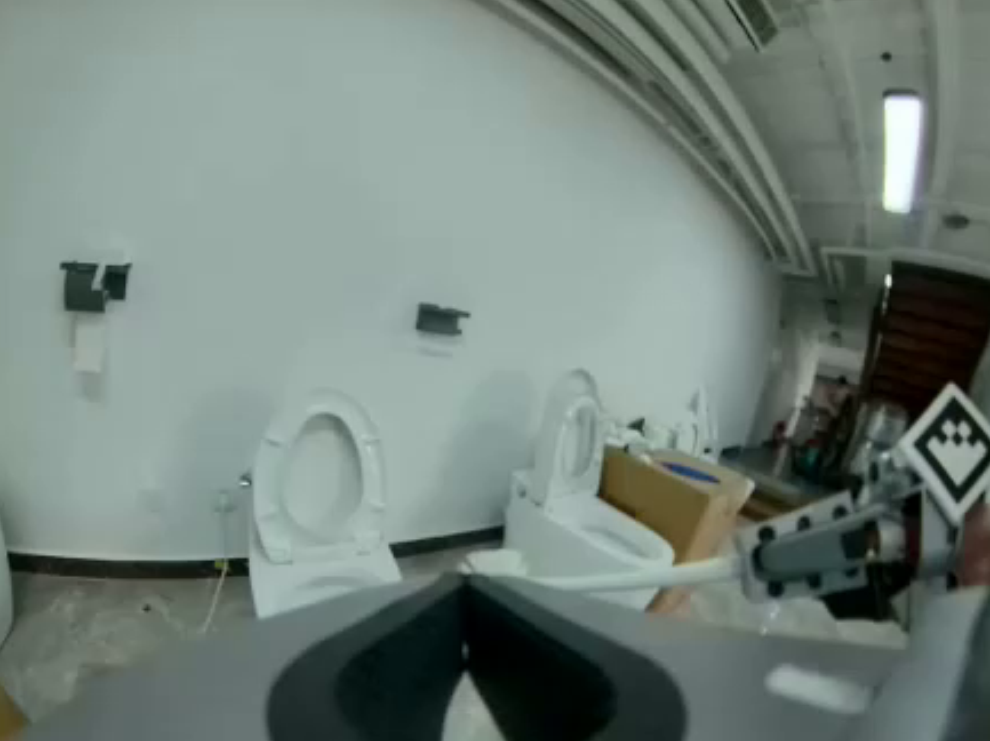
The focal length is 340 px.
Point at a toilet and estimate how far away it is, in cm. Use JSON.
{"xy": [316, 508], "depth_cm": 90.1}
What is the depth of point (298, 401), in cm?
82.6
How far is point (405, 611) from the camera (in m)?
0.082
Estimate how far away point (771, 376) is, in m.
3.869
